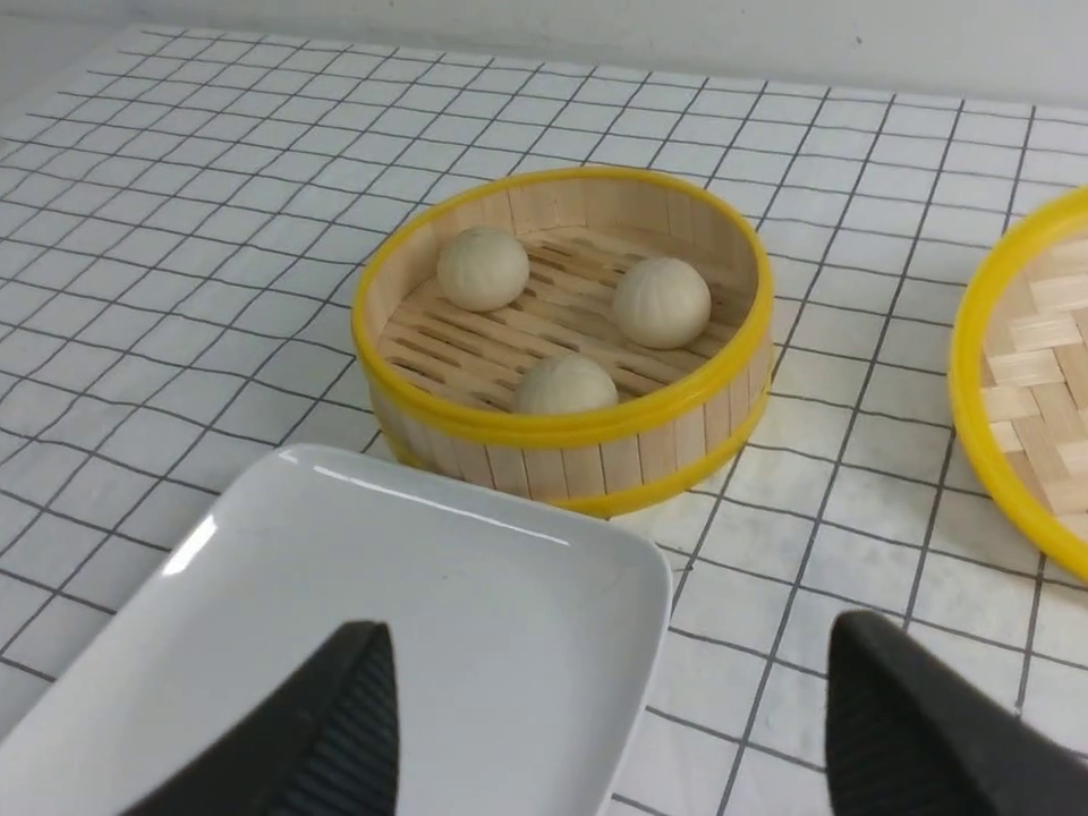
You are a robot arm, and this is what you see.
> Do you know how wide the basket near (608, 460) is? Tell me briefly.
Around 21.0 centimeters, I'd say.
